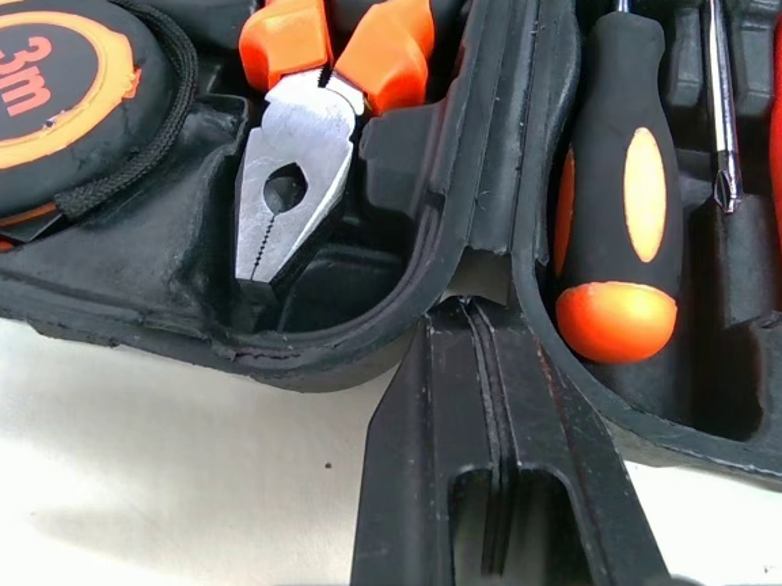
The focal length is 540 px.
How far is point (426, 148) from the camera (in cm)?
10.7
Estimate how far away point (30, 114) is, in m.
0.10
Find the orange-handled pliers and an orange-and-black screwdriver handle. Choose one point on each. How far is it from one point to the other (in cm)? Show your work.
Orange-handled pliers: at (304, 122), depth ~ 10.9 cm
Orange-and-black screwdriver handle: at (618, 219), depth ~ 10.5 cm
Offset across the image ~ 6.6 cm
Depth offset = 10.9 - 10.5 = 0.4 cm
Total distance = sqrt(offset across the image**2 + depth offset**2) = sqrt(6.6**2 + 0.4**2) = 6.6 cm
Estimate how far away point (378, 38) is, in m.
0.12
